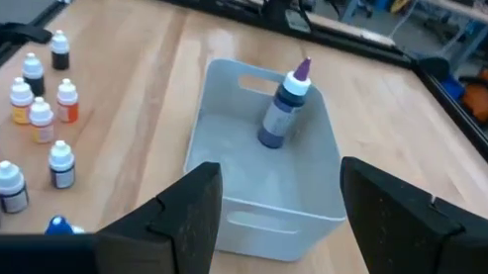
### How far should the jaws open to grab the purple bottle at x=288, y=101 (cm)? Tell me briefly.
The real-world width of the purple bottle at x=288, y=101 is close to 3.2 centimetres.

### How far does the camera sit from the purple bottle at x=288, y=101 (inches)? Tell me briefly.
Relative to the camera, the purple bottle at x=288, y=101 sits at a depth of 13.9 inches.

